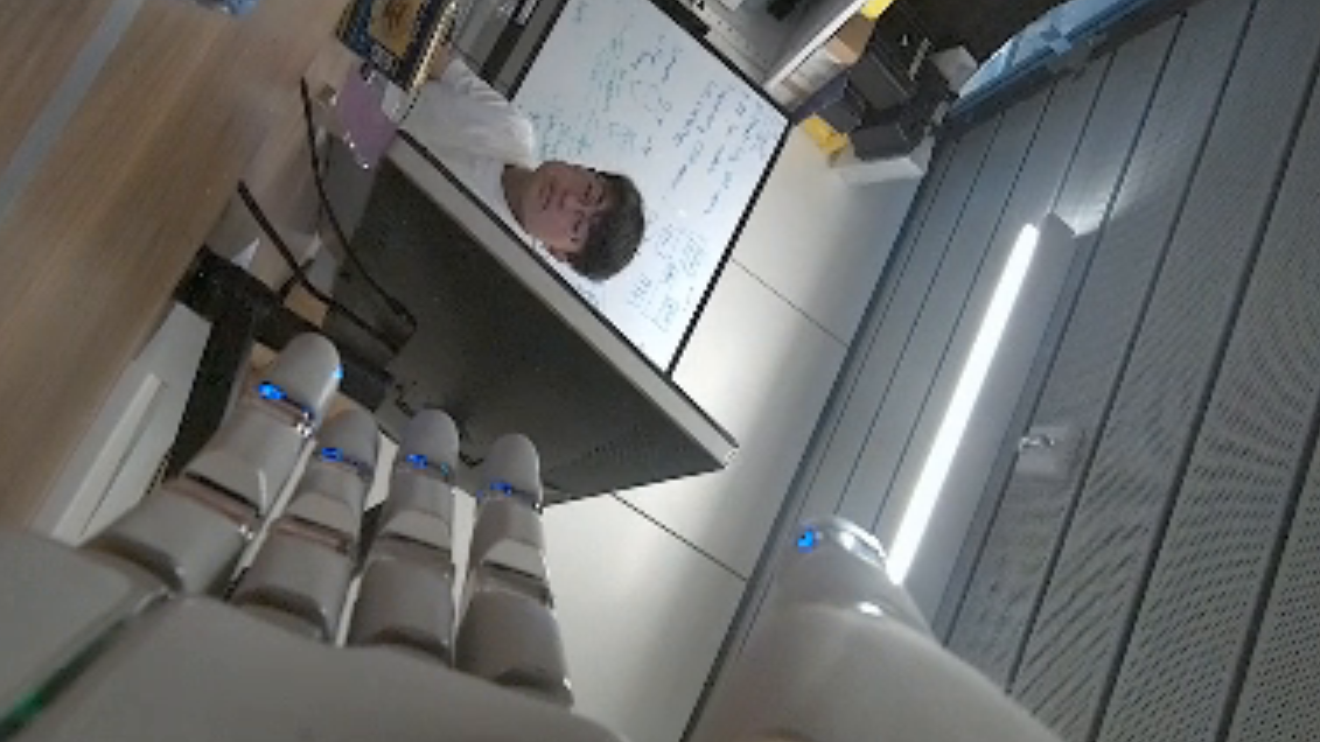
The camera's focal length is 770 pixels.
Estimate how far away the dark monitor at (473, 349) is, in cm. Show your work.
Real size ~ 34.1 cm
Edge pixels: (352, 233), (617, 488)
Apparent size = sqrt((617 - 352)**2 + (488 - 233)**2) = 368 px
Distance from the camera = focal length * real size / apparent size = 770 * 34.1 / 368 = 71.4 cm
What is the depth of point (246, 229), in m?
0.678
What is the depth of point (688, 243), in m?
2.394
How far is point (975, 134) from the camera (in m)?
2.880
